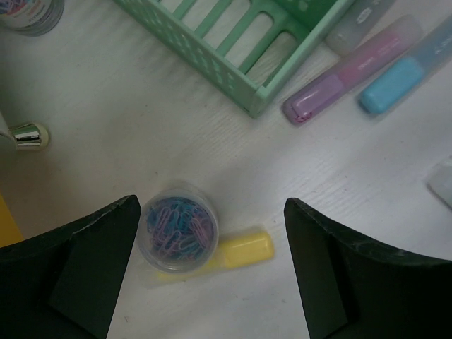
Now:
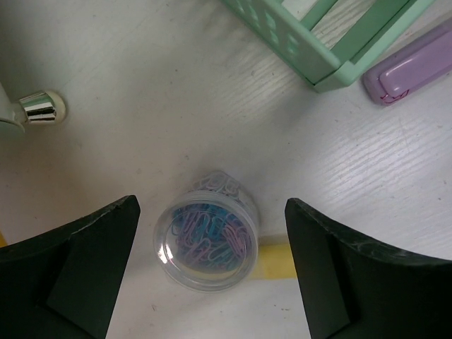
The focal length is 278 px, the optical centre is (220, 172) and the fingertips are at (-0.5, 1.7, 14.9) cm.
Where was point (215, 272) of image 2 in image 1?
[185, 263]
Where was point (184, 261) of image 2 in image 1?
[158, 255]
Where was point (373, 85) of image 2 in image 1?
[289, 112]
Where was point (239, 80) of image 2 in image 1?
[196, 111]
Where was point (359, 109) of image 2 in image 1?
[283, 128]
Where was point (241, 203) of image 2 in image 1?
[204, 199]
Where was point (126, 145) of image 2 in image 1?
[103, 166]
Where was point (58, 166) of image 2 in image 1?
[38, 188]
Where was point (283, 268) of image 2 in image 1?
[241, 257]
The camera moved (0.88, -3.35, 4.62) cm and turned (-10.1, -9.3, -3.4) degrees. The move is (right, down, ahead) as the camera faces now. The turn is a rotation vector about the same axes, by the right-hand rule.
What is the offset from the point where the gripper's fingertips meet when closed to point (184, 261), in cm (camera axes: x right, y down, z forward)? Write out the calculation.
Same point in image 1: (158, 255)
Lens distortion: small
With the camera's turn undone = (158, 255) rotated by (10.1, 9.3, 3.4) degrees = (202, 200)
Disparity in y = 200 − 261 = -61 px
Pixels from centre = 200 − 172 = 28 px
Depth = (focal length × move down − pixels from centre × move ahead) ÷ disparity = (278 × (-3.35) − 28 × 4.62) ÷ (-61) = (-931.3 − 129.36) ÷ (-61) = -1060.66 ÷ (-61) = 17.4 cm
Right of the camera = (x − centre x) × depth ÷ focal length = (184 − 220) × 17.4 ÷ 278 = -2.3 cm
Down from the camera = (y − centre y) × depth ÷ focal length = (261 − 172) × 17.4 ÷ 278 = 5.6 cm
Offset = (right, down, depth) − fingertips = (-2.3, 5.6, 17.4) − (-0.5, 1.7, 14.9) = (-1.8, 3.9, 2.5) cm
Between the fingers? no
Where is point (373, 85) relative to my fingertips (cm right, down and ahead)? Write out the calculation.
Same point in image 1: (289, 112)
Lens distortion: small
With the camera's turn undone = (289, 112) rotated by (10.1, 9.3, 3.4) degrees = (351, 59)
Disparity in y = 59 − 85 = -26 px
Pixels from centre = 59 − 172 = -113 px
Depth = (focal length × move down − pixels from centre × move ahead) ÷ disparity = (278 × (-3.35) − (-113) × 4.62) ÷ (-26) = (-931.3 − (-522.06)) ÷ (-26) = -409.24 ÷ (-26) = 15.7 cm
Right of the camera = (x − centre x) × depth ÷ focal length = (373 − 220) × 15.7 ÷ 278 = 8.6 cm
Down from the camera = (y − centre y) × depth ÷ focal length = (85 − 172) × 15.7 ÷ 278 = -4.9 cm
Offset = (right, down, depth) − fingertips = (8.6, -4.9, 15.7) − (-0.5, 1.7, 14.9) = (9.1, -6.6, 0.8) cm
Between the fingers? no
